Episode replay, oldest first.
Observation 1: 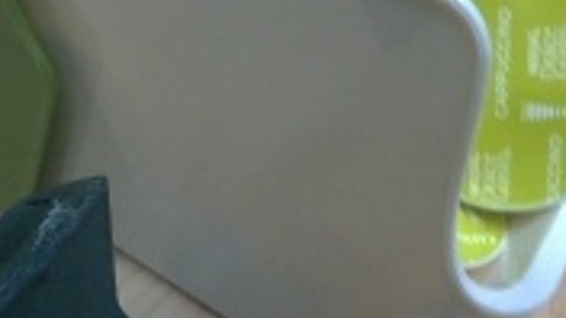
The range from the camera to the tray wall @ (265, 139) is 0.127 m.
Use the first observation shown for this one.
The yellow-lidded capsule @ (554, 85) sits 0.140 m from the camera.
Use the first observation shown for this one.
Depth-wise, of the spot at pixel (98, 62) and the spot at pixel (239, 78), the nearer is the spot at pixel (239, 78).
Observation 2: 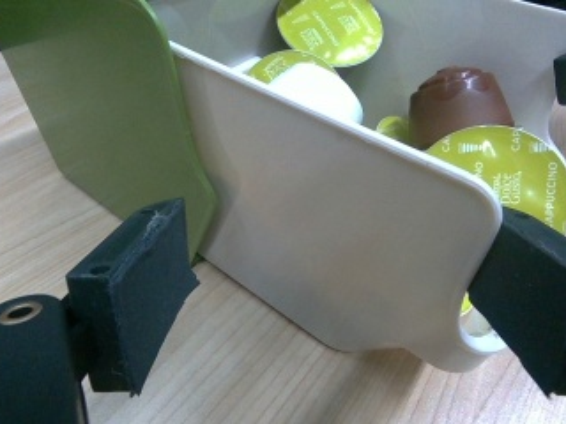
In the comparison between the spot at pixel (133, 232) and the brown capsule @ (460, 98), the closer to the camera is the spot at pixel (133, 232).
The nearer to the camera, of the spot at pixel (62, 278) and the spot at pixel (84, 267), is the spot at pixel (84, 267).
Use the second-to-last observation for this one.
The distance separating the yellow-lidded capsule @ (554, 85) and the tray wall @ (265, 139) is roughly 0.060 m.
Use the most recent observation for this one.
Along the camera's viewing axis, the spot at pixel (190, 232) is 0.163 m out.
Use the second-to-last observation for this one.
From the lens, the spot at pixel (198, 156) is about 0.142 m away.
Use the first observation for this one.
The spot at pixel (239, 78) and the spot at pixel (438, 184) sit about 0.039 m from each other.
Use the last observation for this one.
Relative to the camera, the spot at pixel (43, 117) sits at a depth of 0.205 m.
